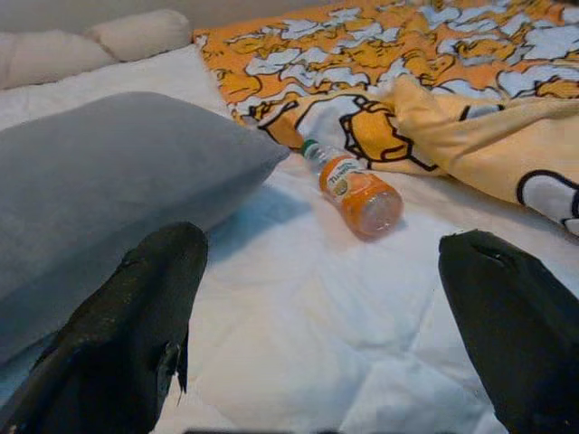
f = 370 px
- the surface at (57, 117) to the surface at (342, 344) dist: 37.0 cm
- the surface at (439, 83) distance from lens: 64.5 cm
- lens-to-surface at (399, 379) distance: 32.2 cm
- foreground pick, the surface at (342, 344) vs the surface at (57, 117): the surface at (342, 344)
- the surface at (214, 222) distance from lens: 39.7 cm
